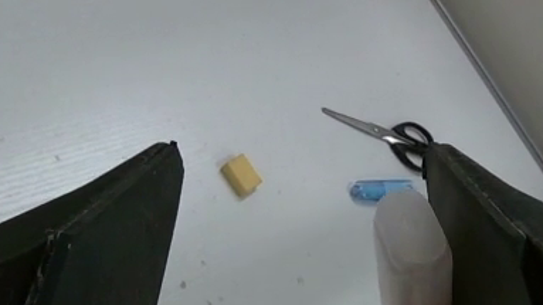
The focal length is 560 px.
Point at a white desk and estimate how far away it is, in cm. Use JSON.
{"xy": [80, 29], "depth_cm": 47.9}
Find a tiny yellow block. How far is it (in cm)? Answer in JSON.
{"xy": [241, 173], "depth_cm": 49.1}
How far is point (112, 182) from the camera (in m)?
0.11
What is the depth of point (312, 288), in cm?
48.7
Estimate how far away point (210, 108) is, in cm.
51.9
